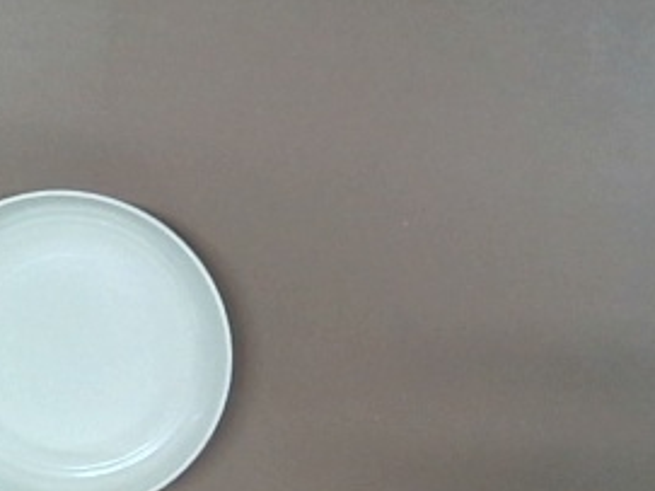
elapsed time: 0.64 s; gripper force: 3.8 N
(1) Give the depth of the spot at pixel 653,102 relative to the camera. Answer in cm.
Solution: 57.5 centimetres
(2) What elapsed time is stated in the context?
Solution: 0.64 s
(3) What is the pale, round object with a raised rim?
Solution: A plate
(4) Find the distance between the spot at pixel 329,39 and the camera. Answer in cm.
Solution: 55.4 centimetres
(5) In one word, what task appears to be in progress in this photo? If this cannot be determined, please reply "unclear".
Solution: Unclear
(6) What depth would a depth sensor at the camera report for the spot at pixel 269,102, in cm?
Solution: 55.6 centimetres
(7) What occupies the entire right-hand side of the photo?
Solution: A plain brownish-grey surface
(8) Tell me if the empty beige plate at pixel 64,351 is nearer to the camera than 30 centimetres.
Solution: no
